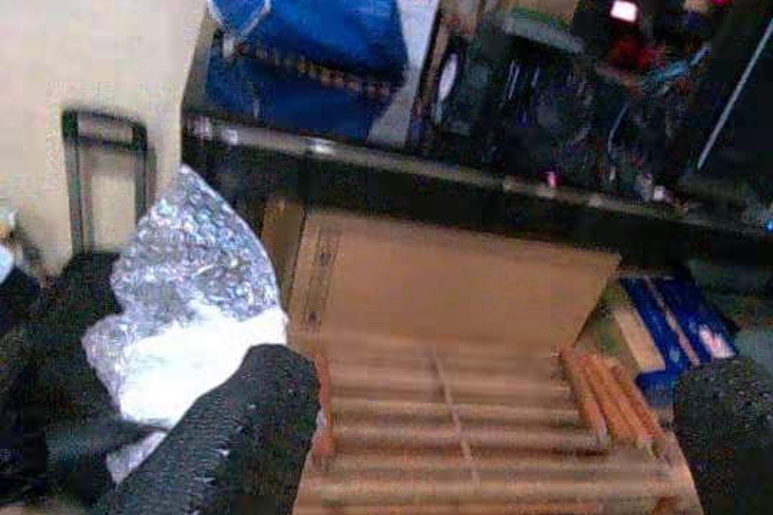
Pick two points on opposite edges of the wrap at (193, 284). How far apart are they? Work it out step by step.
Real span ≈ 9.5 cm
Endpoints: (89, 362), (256, 238)
Span in pixels = √((256 - 89)² + (362 - 238)²) = 208 px
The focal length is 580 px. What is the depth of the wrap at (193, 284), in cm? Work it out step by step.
Depth = focal length × real span / span in pixels = 580 × 9.5 / 208 = 26.5 cm
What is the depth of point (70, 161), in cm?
110.4
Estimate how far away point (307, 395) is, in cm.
9.3
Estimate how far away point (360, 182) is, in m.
0.647
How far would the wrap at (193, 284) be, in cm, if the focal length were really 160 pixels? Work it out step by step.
Depth = focal length × real span / span in pixels = 160 × 9.5 / 208 = 7.3 cm
